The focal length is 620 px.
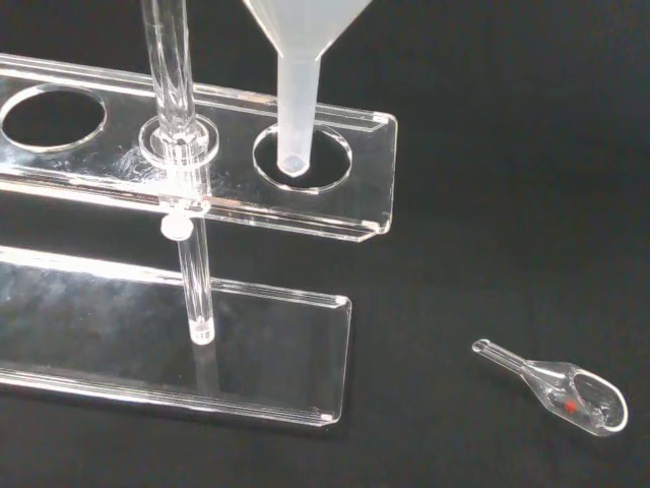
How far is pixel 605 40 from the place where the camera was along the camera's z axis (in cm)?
69.5

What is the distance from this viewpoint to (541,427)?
1.369ft

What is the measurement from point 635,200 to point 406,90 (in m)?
0.23

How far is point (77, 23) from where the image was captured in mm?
627

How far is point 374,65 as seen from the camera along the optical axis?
2.097 ft

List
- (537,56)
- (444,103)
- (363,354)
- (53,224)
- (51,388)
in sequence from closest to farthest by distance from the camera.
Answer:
(51,388) < (363,354) < (53,224) < (444,103) < (537,56)

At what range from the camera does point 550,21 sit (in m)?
0.70

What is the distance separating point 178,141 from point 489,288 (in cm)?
29.2

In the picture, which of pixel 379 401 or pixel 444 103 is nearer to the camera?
pixel 379 401

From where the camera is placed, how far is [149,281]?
0.45 m

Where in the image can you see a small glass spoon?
(561,388)

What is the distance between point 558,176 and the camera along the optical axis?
1.868 ft

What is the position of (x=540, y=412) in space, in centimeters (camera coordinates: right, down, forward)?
(14.4, 11.4, 42.4)

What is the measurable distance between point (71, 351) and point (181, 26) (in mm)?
259

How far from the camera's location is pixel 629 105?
647 mm

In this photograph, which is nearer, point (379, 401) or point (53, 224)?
point (379, 401)

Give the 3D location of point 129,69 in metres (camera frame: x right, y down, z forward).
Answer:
(-0.189, -0.167, 0.595)

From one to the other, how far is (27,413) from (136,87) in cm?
22.1
